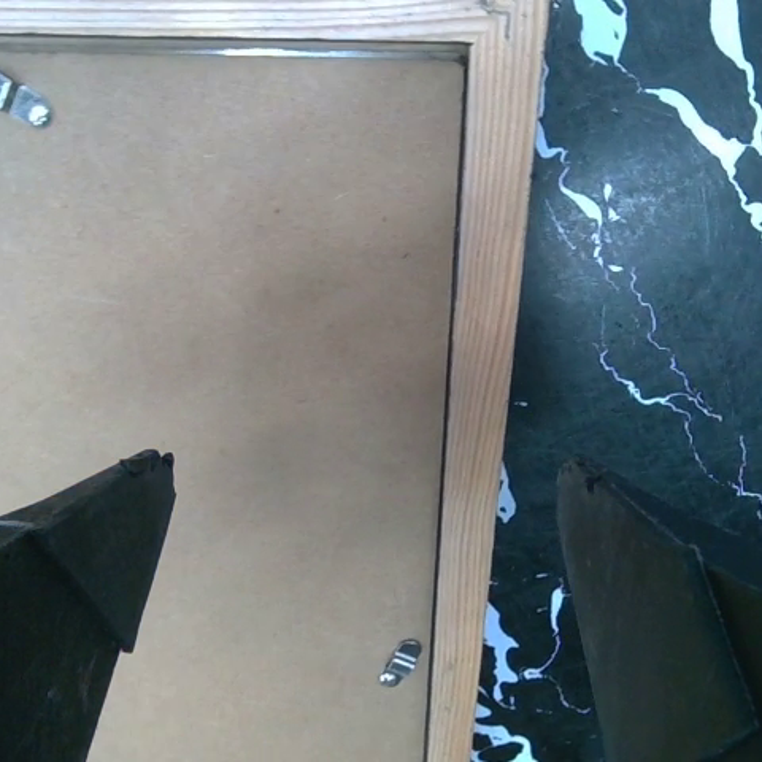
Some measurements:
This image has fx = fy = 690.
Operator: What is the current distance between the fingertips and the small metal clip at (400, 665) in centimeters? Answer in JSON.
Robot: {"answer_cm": 11}
